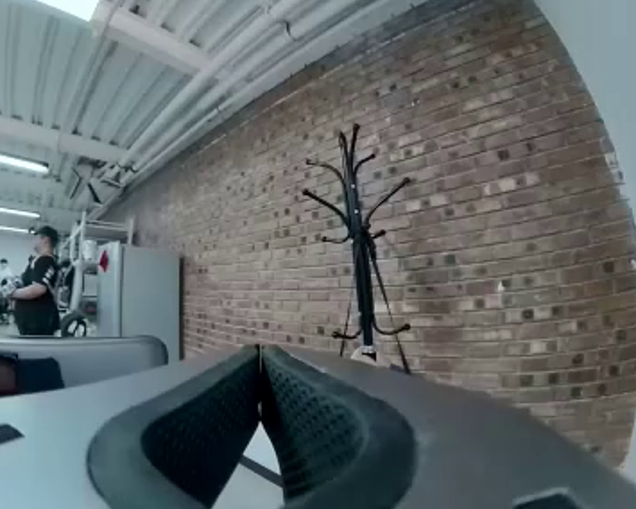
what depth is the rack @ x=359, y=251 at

3.0 feet

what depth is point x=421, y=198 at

3.6 feet

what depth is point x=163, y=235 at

7.7 feet

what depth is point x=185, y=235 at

6.9 feet

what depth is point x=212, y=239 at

6.2 feet

